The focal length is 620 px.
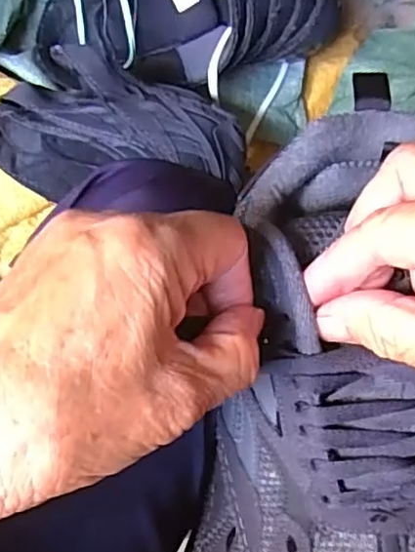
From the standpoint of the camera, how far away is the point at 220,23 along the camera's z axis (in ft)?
2.28

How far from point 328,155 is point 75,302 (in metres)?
0.14

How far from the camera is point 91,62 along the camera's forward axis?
55.9 centimetres

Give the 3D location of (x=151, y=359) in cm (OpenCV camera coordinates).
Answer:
(-1.6, 2.4, 17.8)

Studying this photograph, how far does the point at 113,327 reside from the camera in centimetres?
17.2

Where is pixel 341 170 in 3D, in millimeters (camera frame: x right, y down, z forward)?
(58, -46, 274)

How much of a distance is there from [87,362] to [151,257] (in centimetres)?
3.5

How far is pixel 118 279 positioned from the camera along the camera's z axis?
176 mm

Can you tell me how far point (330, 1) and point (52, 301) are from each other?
0.61 m

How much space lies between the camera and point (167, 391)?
0.18m

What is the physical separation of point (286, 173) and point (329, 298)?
0.07 meters

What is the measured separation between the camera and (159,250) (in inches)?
7.20

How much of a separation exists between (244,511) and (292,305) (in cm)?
10.9

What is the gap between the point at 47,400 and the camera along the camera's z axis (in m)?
0.16

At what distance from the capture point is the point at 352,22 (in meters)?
0.80

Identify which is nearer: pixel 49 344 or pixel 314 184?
pixel 49 344

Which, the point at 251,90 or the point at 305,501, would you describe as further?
the point at 251,90

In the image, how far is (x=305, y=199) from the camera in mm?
287

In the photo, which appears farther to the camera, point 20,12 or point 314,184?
point 20,12

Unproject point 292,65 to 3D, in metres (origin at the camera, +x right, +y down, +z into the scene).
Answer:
(0.100, -0.247, 0.753)

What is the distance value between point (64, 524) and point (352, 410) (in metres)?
0.14

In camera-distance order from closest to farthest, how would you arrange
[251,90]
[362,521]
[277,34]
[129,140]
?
[362,521], [129,140], [277,34], [251,90]

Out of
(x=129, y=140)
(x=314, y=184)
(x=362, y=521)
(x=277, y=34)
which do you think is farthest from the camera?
(x=277, y=34)
